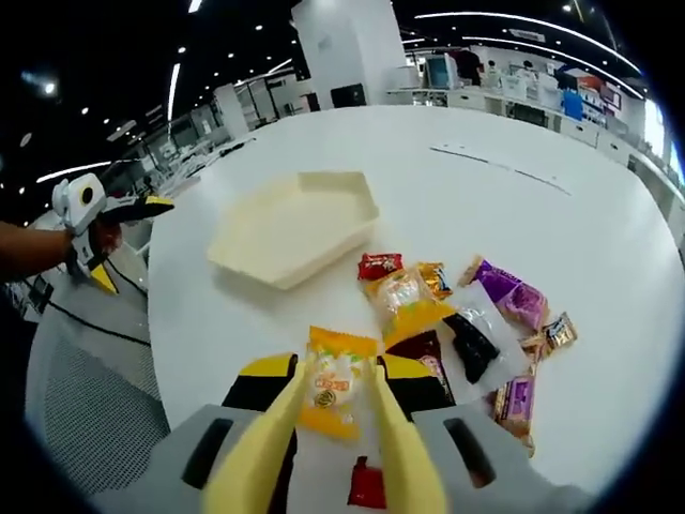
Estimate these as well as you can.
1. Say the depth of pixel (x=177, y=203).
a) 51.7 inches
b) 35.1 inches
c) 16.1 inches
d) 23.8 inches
d
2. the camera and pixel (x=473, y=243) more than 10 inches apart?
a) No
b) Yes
a
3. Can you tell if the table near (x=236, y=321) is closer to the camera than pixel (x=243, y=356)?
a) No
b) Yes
a
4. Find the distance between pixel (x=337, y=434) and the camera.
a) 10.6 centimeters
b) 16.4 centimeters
a
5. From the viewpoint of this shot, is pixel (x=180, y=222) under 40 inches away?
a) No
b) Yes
b
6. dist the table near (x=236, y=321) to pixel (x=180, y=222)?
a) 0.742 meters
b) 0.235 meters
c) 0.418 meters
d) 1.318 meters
c
